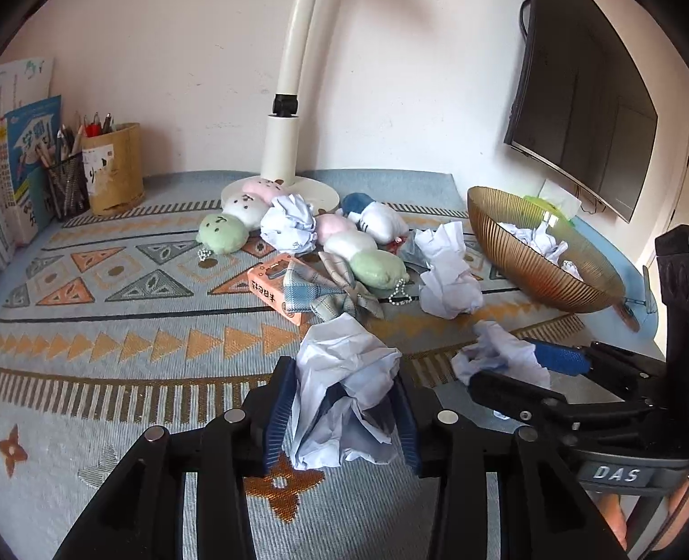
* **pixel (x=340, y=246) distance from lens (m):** 0.244
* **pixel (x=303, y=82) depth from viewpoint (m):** 0.342
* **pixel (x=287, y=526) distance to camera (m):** 0.090
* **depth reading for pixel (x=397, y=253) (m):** 0.282
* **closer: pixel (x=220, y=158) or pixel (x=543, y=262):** pixel (x=543, y=262)
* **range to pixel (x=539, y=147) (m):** 0.394
